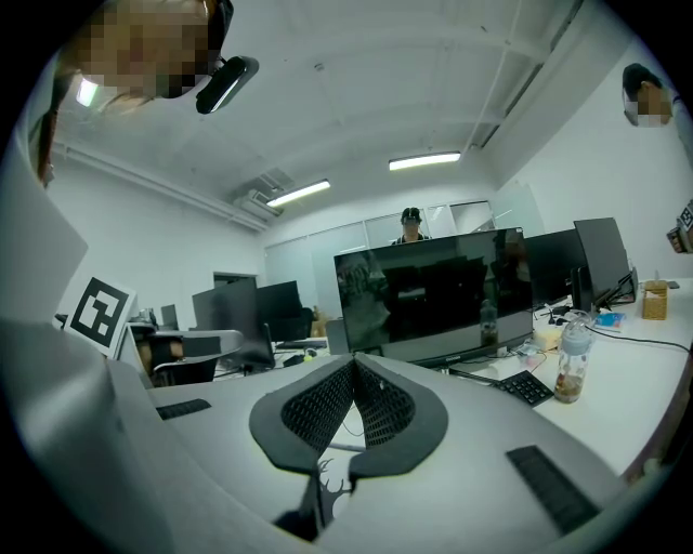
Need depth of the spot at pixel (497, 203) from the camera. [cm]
245.1 cm or so.
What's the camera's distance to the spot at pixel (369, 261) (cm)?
45.0 cm from the camera.
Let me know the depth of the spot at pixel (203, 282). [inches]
Roughly 91.9 in from the viewpoint.
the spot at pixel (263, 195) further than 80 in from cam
Yep
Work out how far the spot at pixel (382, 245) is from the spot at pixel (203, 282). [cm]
Best guess: 340.1 cm.
